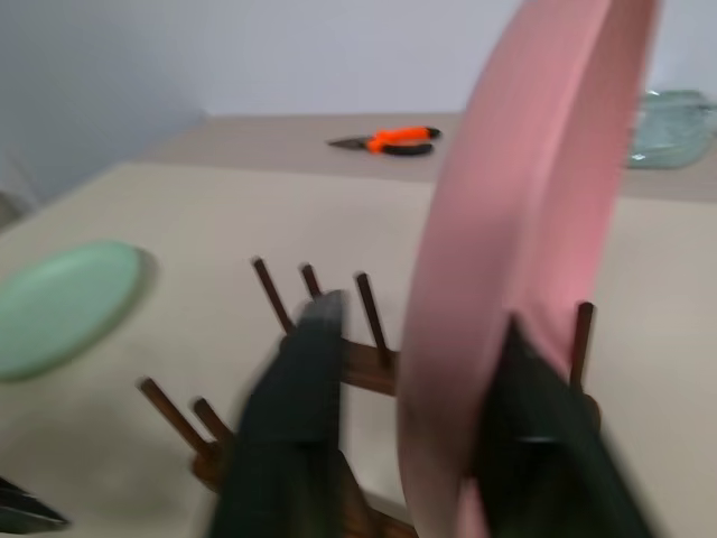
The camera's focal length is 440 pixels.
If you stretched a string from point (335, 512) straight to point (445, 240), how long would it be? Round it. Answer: 5 cm
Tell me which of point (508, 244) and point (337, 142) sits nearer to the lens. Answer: point (508, 244)
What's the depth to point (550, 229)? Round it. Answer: 17 cm
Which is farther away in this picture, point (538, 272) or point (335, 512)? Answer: point (538, 272)
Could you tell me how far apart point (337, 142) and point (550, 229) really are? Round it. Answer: 49 cm
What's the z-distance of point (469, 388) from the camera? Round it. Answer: 7 cm
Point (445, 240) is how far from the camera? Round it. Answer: 7 cm
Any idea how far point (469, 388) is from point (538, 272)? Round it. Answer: 12 cm
